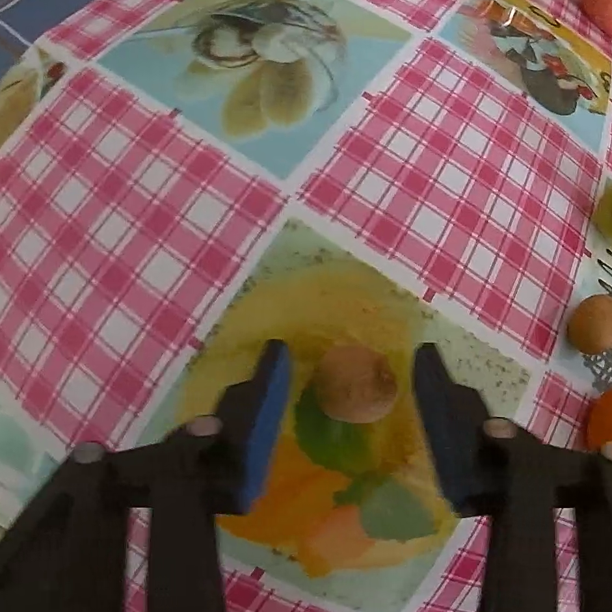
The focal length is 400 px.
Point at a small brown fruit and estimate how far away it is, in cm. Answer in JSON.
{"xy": [358, 384], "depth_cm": 11.2}
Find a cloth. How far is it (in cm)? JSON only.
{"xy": [159, 192], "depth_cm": 13.8}
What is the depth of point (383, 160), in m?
0.162
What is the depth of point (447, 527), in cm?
11.9
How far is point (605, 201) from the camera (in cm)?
16.4
